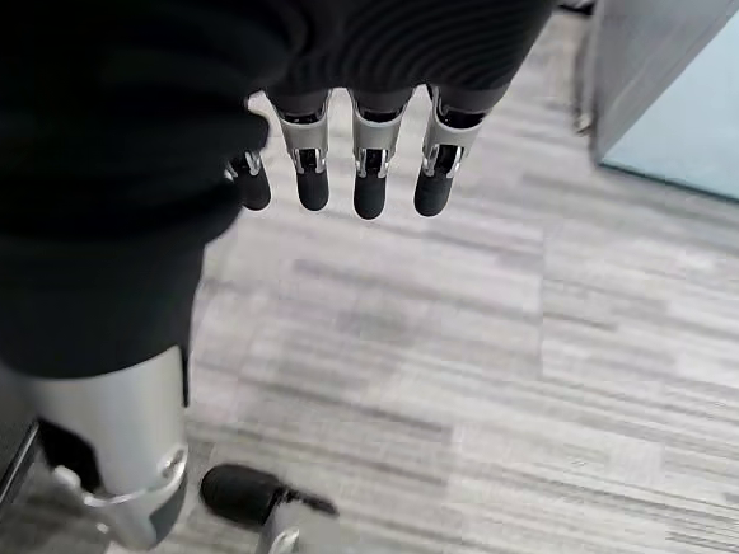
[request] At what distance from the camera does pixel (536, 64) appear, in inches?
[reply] Around 36.7 in.
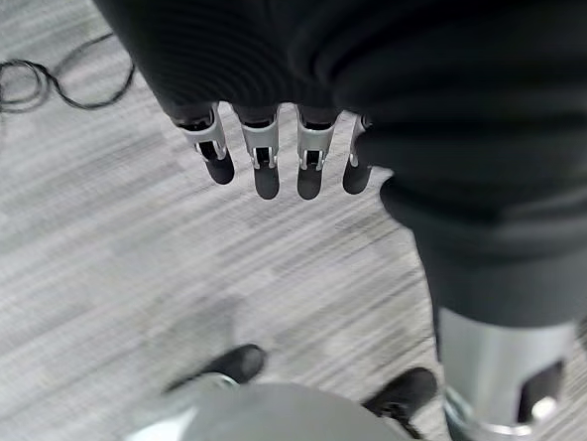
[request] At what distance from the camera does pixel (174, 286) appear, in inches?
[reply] Around 21.8 in.
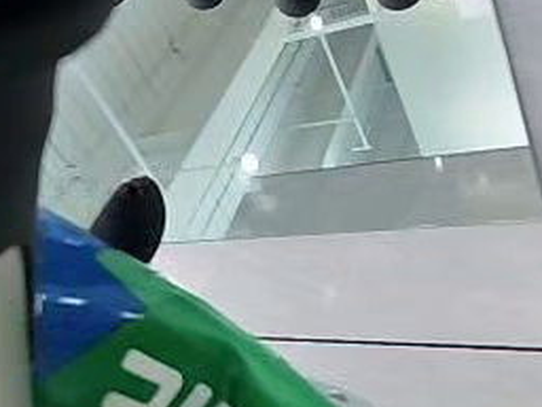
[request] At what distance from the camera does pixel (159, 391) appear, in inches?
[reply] Around 5.1 in.
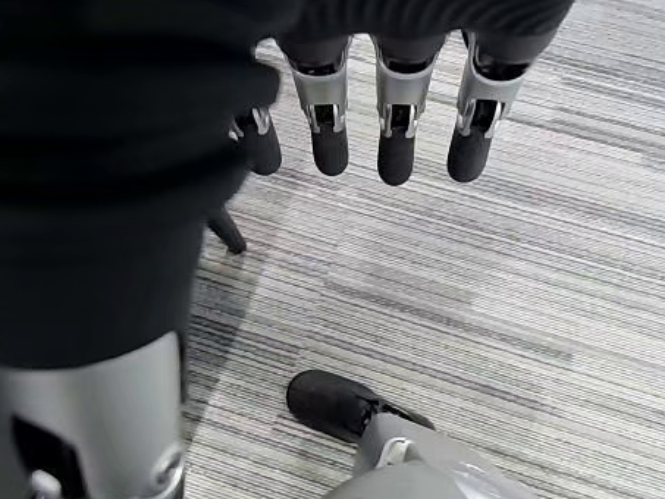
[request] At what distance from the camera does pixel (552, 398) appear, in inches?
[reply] Around 20.0 in.
